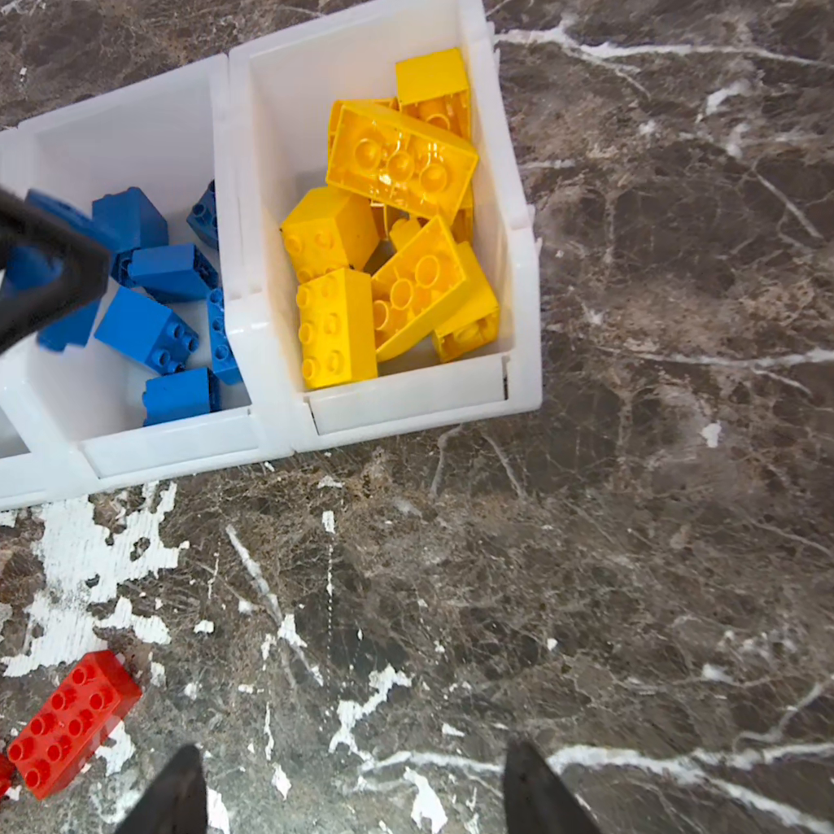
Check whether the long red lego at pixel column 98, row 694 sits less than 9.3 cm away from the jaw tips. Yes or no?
no

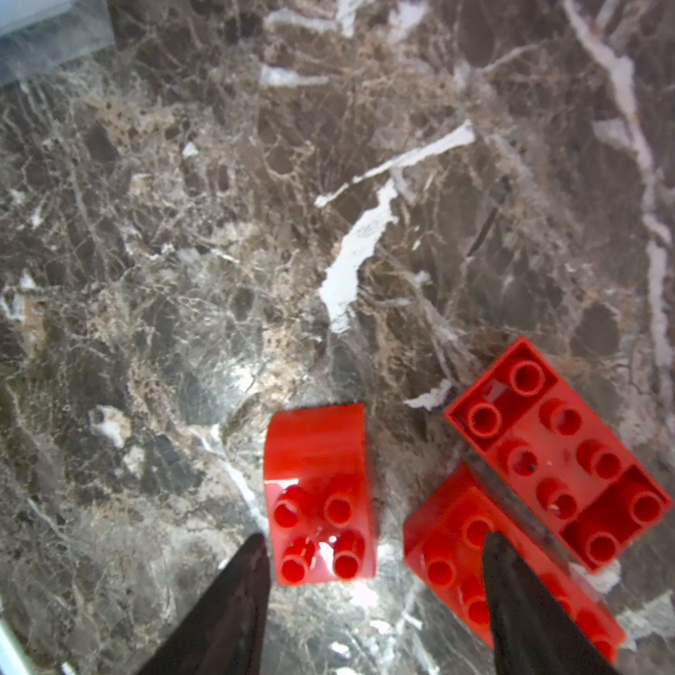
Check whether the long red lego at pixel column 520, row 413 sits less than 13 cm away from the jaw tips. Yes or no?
yes

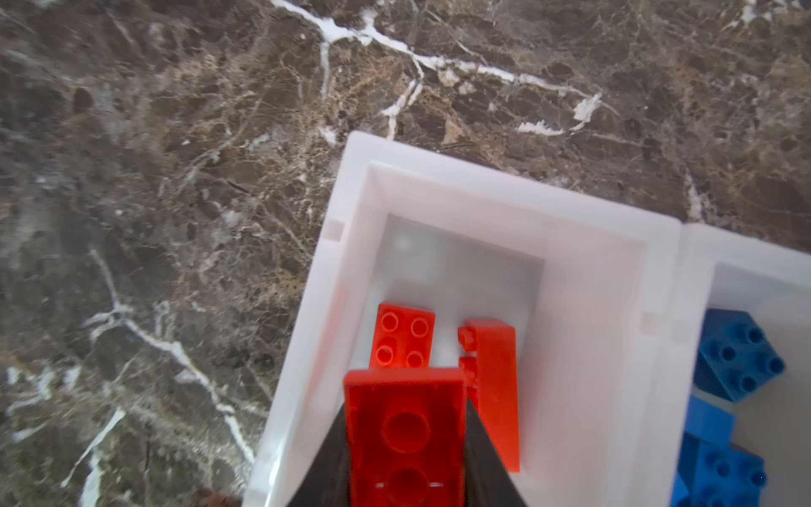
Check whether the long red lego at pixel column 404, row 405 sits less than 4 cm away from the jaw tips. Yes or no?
yes

